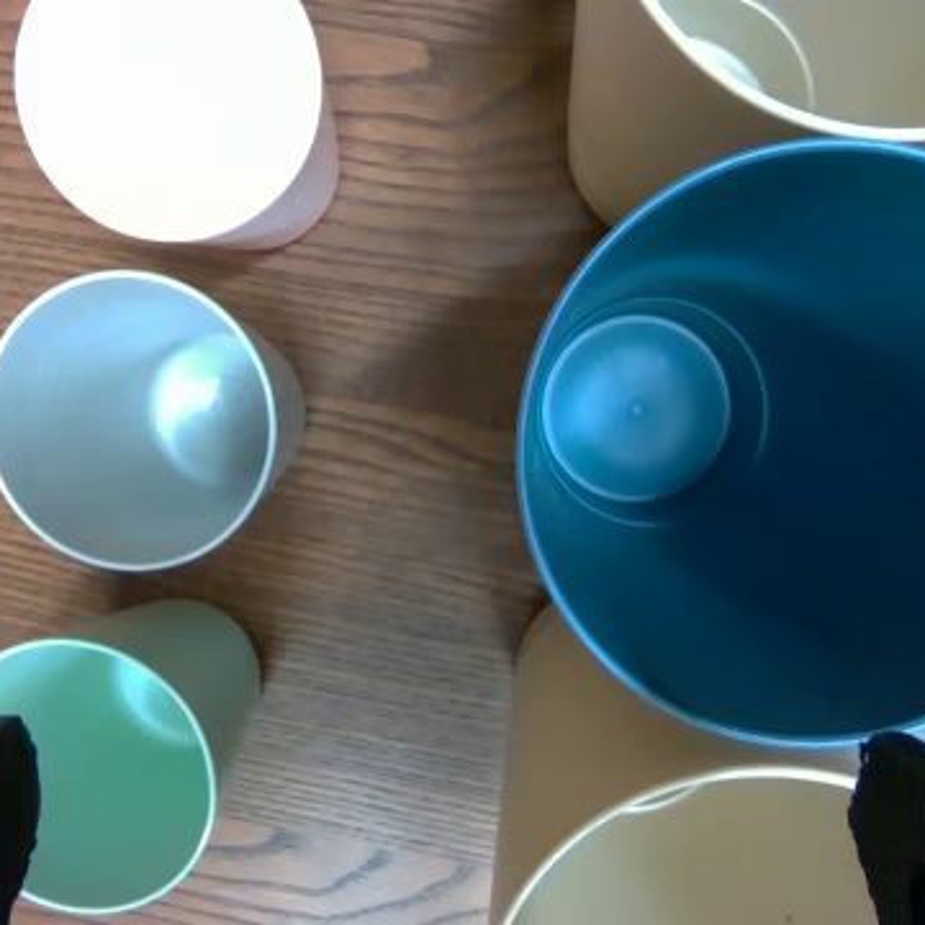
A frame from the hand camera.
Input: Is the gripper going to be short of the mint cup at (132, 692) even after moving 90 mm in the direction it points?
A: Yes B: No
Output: A
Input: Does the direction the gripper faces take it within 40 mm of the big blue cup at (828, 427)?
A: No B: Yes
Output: A
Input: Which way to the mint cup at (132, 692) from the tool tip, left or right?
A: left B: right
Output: A
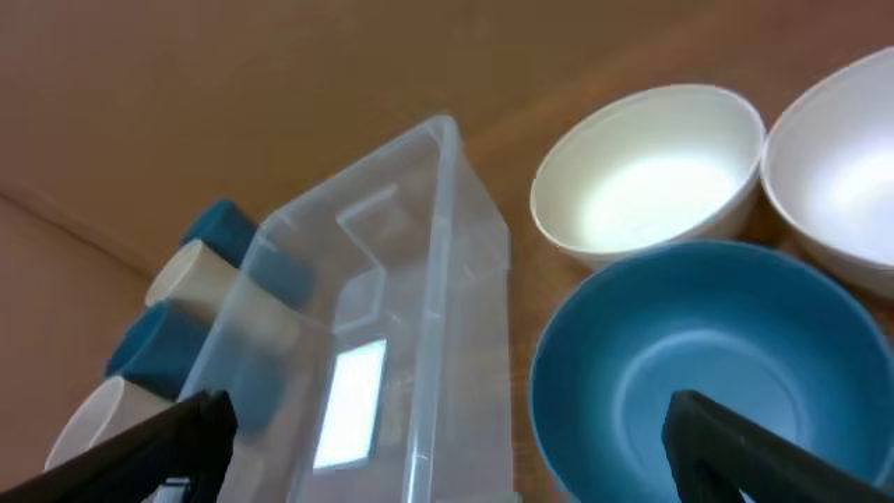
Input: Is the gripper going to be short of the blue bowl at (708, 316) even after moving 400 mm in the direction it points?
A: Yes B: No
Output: B
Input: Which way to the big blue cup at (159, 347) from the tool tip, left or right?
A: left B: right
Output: A
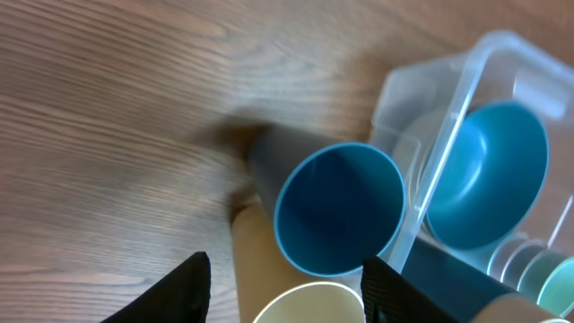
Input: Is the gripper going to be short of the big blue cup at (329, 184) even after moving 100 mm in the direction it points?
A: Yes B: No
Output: A
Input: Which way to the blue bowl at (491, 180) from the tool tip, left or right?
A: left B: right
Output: B
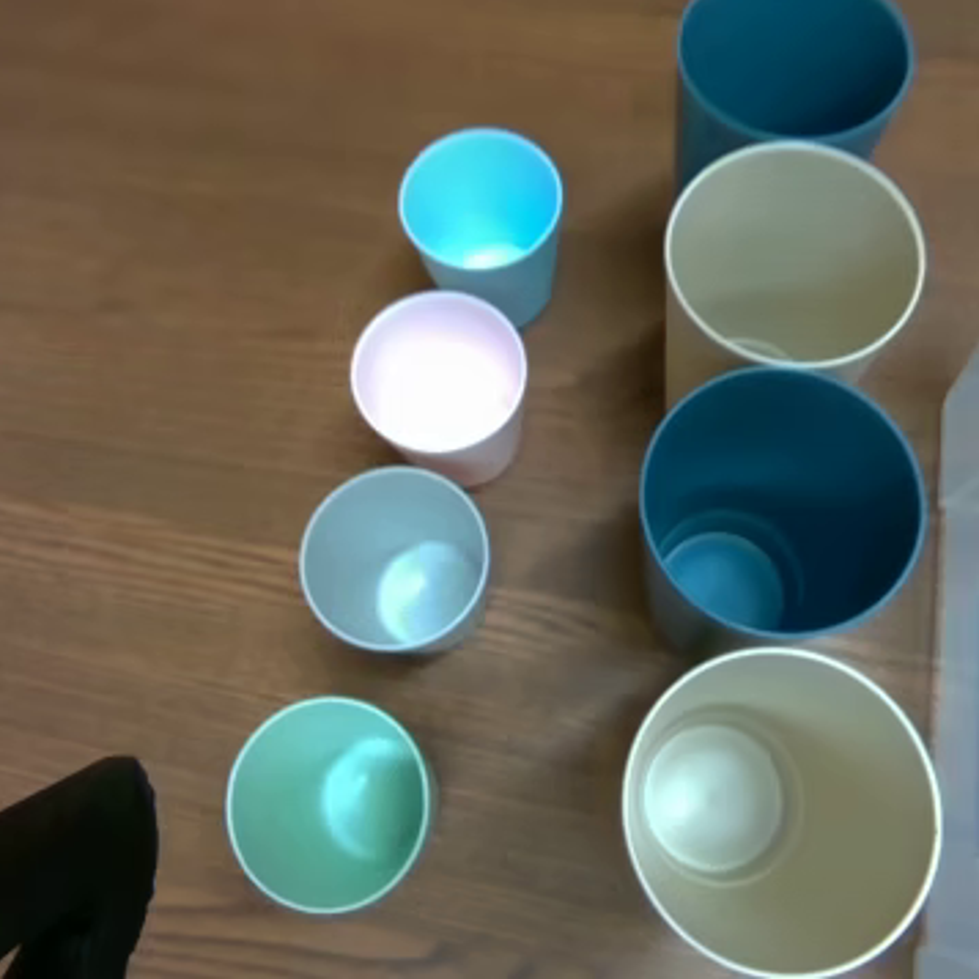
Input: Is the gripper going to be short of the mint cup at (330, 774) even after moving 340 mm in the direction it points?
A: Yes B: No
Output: B
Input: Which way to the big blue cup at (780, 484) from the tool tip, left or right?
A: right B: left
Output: A
